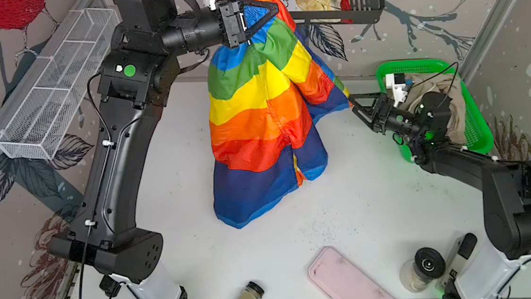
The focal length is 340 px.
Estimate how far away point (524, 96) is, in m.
0.950
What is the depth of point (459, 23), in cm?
111.6
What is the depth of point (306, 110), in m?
0.719
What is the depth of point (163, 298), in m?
0.604
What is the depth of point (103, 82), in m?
0.433
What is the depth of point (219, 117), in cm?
71.7
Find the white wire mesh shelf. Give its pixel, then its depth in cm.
(37, 129), 71.2 cm
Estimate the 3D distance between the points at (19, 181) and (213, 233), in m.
0.445
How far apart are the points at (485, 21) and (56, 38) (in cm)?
124.4
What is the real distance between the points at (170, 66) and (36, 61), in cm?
52.5
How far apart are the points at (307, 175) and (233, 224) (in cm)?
21.0
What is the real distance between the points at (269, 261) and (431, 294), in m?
0.377
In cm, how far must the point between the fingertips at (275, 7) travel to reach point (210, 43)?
12.3
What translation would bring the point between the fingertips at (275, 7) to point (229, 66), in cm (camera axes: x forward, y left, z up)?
6.9, 8.3, -8.6
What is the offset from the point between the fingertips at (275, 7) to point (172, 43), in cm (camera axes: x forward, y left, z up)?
-6.9, 14.3, -7.0
